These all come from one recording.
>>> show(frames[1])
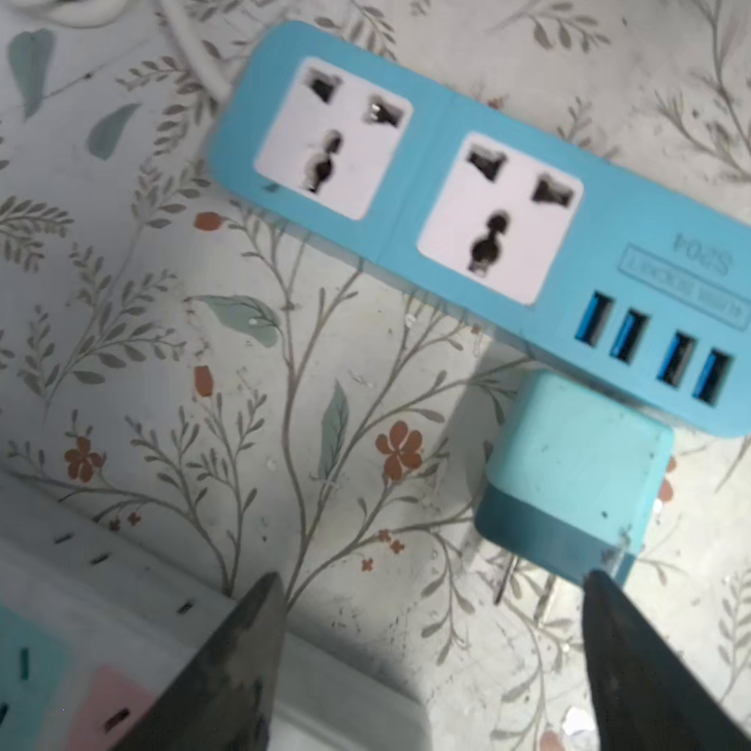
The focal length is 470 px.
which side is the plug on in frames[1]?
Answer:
right
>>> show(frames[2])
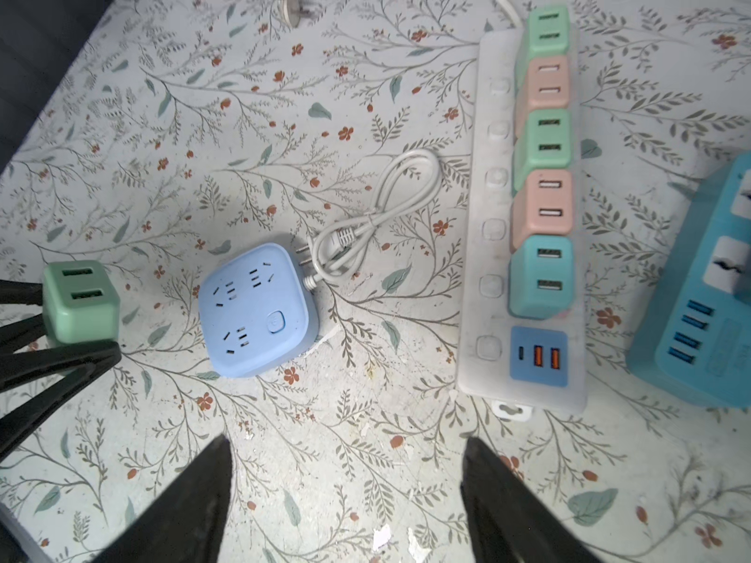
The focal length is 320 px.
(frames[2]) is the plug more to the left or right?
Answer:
left
